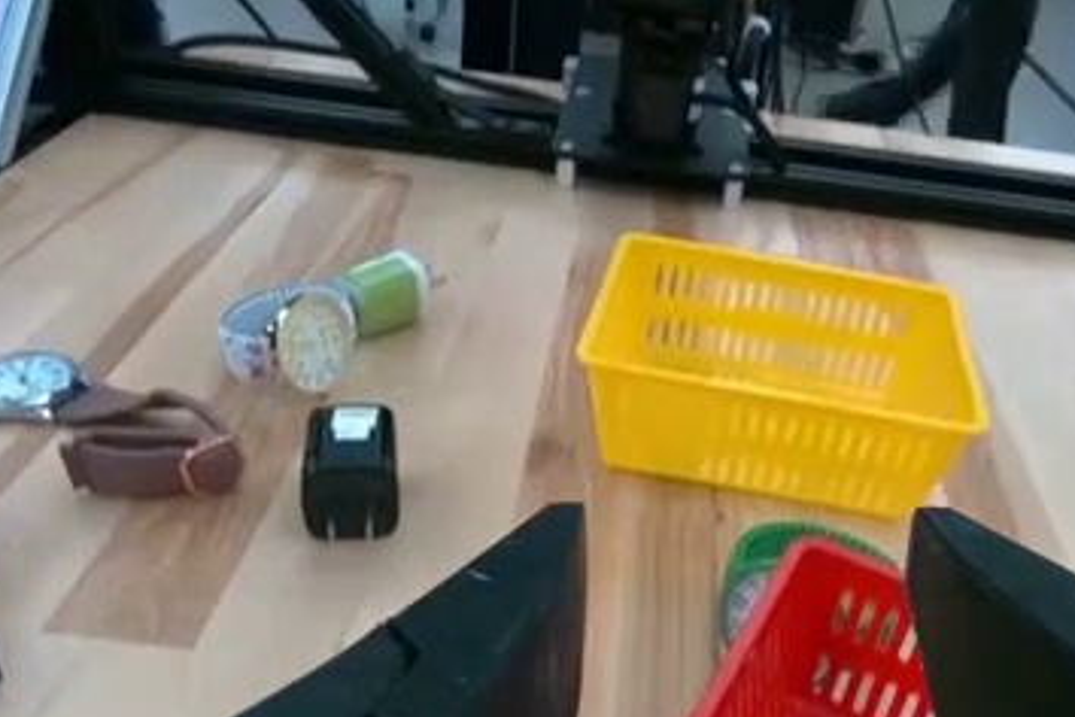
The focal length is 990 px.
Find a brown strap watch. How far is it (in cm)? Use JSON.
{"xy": [147, 451], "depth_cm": 34.1}
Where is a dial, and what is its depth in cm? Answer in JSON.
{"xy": [19, 384], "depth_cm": 38.4}
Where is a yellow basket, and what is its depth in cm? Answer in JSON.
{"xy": [815, 408], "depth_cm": 36.0}
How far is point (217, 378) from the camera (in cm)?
41.6
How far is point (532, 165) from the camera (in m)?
0.640
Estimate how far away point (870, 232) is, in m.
0.631
